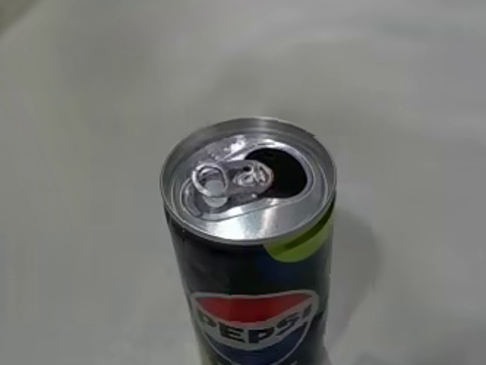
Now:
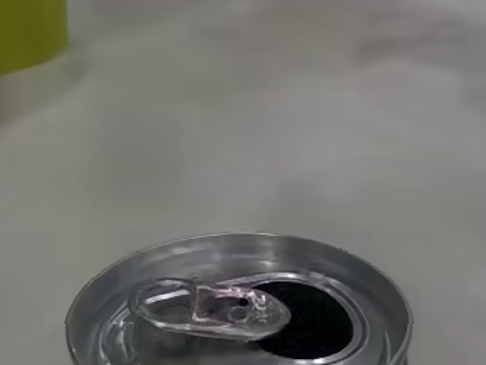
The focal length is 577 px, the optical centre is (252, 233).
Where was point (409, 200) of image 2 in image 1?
[330, 52]
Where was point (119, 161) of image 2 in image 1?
[96, 55]
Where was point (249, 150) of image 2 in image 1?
[200, 29]
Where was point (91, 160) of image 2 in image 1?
[73, 57]
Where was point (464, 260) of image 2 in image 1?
[372, 93]
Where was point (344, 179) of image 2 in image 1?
[279, 43]
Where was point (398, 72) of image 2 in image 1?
out of view
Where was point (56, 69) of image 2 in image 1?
out of view
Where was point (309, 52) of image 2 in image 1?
out of view
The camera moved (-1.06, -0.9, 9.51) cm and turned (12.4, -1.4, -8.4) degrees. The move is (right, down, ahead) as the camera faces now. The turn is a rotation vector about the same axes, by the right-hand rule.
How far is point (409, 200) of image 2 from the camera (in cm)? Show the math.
Match in image 1: (330, 52)
Lens distortion: small
Without the rotation = (330, 52) rotated by (-12.4, 1.4, 8.4) degrees = (357, 195)
Shift in x = 357 − 409 = -52 px
Pixels from centre = 357 − 252 = 105 px
Depth = (focal length × move right − pixels from centre × move ahead) ÷ shift = (577 × (-1.06) − 105 × 9.51) ÷ (-52) = (-611.62 − 998.55) ÷ (-52) = -1610.17 ÷ (-52) = 31.0 cm
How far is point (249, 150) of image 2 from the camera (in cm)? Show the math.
Match in image 1: (200, 29)
Lens distortion: small
Without the rotation = (200, 29) rotated by (-12.4, 1.4, 8.4) degrees = (236, 157)
Shift in x = 236 − 249 = -13 px
Pixels from centre = 236 − 252 = -16 px
Depth = (focal length × move right − pixels from centre × move ahead) ÷ shift = (577 × (-1.06) − (-16) × 9.51) ÷ (-13) = (-611.62 − (-152.16)) ÷ (-13) = -459.46 ÷ (-13) = 35.3 cm
